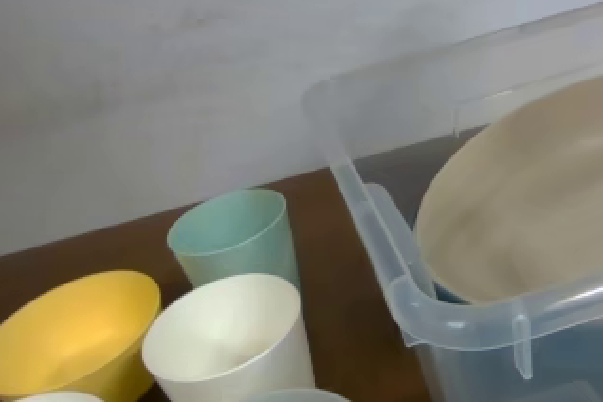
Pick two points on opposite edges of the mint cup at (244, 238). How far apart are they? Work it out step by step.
Real size ~ 7.7 cm
Edge pixels: (167, 238), (291, 238)
Apparent size = 291 - 167 = 124 px
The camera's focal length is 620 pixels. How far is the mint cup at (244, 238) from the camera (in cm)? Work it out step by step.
Distance from the camera = focal length * real size / apparent size = 620 * 7.7 / 124 = 38.5 cm
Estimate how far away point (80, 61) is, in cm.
55.3
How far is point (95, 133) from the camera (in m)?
0.58
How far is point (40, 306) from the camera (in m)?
0.43
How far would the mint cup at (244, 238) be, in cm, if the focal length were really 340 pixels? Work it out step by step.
Distance from the camera = focal length * real size / apparent size = 340 * 7.7 / 124 = 21.1 cm
